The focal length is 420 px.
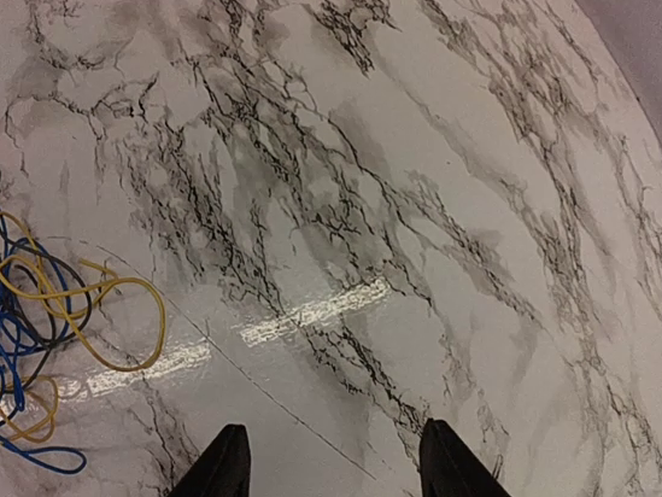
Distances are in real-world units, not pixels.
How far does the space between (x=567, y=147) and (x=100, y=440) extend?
1.207ft

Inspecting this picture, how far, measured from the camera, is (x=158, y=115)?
0.215m

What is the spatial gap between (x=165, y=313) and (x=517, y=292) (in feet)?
0.672

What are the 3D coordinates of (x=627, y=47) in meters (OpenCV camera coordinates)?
(0.341, -0.226, 0.352)

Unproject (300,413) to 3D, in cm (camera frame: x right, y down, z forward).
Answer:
(-1.5, 8.2, 19.6)

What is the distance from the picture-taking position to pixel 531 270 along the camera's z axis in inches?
9.81

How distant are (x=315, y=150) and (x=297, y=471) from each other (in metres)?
0.173

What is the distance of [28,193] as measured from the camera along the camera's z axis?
186 millimetres

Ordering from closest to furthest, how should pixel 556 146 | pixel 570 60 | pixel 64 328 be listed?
pixel 64 328 → pixel 556 146 → pixel 570 60

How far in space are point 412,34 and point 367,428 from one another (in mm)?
265

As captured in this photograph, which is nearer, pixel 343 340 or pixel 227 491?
pixel 227 491

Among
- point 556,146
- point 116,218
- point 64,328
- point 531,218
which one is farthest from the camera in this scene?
point 556,146

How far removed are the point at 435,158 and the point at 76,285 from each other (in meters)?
0.220

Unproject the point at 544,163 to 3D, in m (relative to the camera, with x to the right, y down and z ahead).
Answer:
(0.158, -0.062, 0.276)

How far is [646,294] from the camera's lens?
0.276 meters

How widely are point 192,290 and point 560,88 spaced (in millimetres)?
330

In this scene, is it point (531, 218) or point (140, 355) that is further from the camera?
point (531, 218)

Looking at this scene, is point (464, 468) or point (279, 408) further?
point (279, 408)

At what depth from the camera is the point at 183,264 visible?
20.0cm

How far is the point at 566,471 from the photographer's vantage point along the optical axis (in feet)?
0.726

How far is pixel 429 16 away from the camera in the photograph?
287mm

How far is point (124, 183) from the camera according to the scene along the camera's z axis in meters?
0.201

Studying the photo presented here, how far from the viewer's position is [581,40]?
0.342 metres
